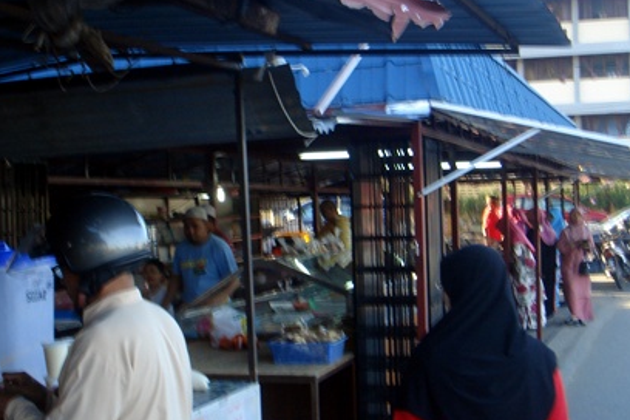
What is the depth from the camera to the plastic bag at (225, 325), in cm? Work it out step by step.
Edges: (228, 305), (228, 349)
True span across the view ~ 30.7 cm
Span in pixels = 349 - 305 = 44 px
Focal length ~ 940 px
Depth = focal length * true span / span in pixels = 940 * 30.7 / 44 = 655.9 cm
